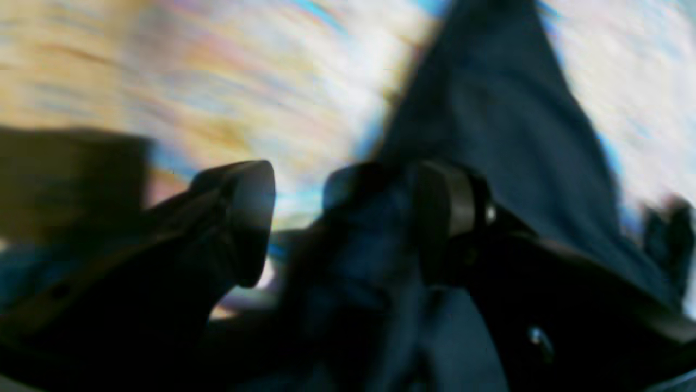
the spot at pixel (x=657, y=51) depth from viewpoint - 8.6 in
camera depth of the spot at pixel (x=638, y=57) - 8.1 in
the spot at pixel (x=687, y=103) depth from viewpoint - 10.3 in
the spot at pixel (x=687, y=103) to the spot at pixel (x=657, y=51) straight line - 3.4 in
